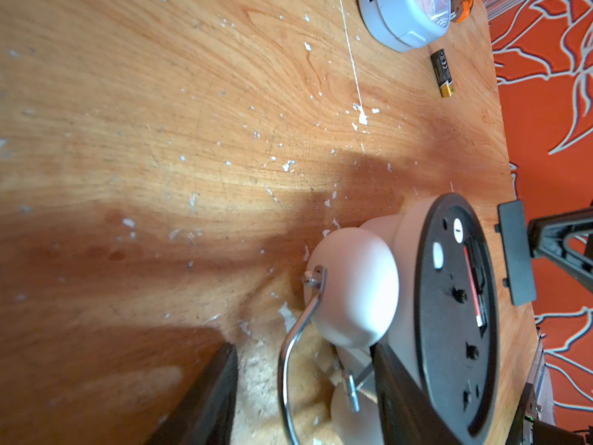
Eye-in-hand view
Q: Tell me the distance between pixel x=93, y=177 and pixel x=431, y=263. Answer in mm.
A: About 126 millimeters.
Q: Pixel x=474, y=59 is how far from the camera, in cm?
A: About 41.4 centimeters.
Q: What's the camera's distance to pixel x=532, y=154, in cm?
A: About 53.7 centimeters.
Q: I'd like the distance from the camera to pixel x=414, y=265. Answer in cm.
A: About 9.7 centimeters.
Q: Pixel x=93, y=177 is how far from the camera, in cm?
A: About 8.1 centimeters.
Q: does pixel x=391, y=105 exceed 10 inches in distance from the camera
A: Nope.
